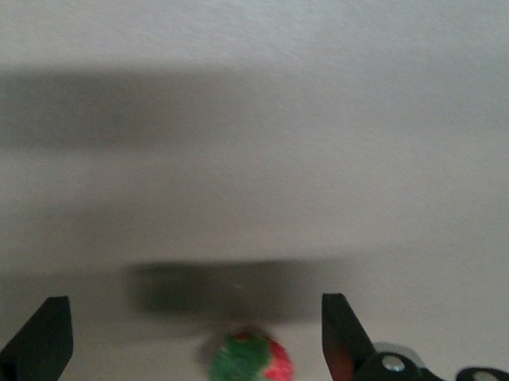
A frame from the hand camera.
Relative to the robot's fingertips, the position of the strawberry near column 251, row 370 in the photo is lower.
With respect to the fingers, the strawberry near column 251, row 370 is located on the right.
